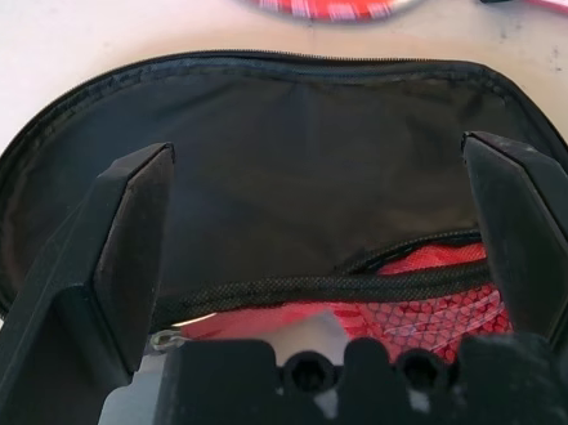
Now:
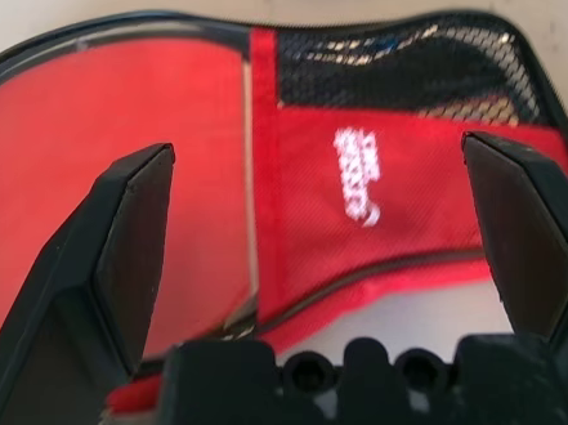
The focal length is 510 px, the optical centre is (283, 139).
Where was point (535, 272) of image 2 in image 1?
on the gripper
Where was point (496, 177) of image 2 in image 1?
on the gripper
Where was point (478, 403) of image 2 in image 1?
on the gripper
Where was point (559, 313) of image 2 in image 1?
on the gripper
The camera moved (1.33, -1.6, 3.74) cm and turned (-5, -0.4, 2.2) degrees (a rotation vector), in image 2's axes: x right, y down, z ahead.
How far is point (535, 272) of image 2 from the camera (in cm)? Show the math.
Match in image 1: it moves with the camera, so can't triangulate
Depth ≈ 8.9 cm
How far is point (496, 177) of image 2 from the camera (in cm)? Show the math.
Match in image 1: it moves with the camera, so can't triangulate
Depth ≈ 10.6 cm
